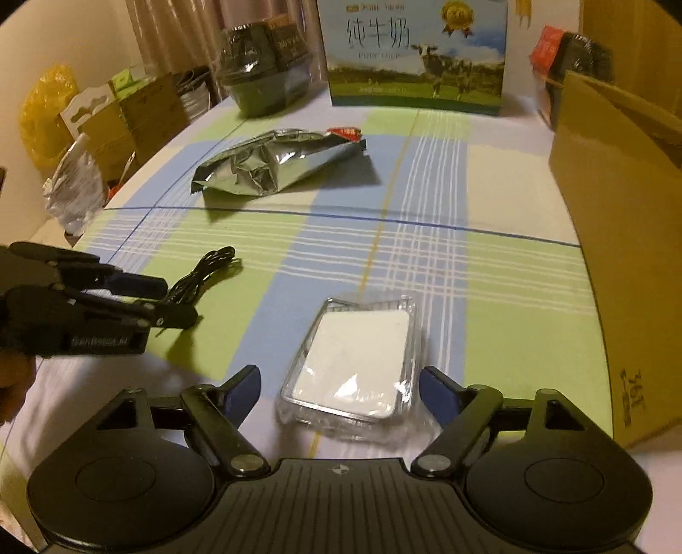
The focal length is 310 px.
**What's the distance between the point at (x=461, y=240) and the point at (x=454, y=151), in centimeters? Digits only.**
15.7

**From where this photo was taken, how far away is the point at (x=299, y=140), in centimeters? Digits only.**
27.5

**Tell me: the point at (x=601, y=201) or the point at (x=404, y=197), which is nearer the camera?**
point at (x=601, y=201)

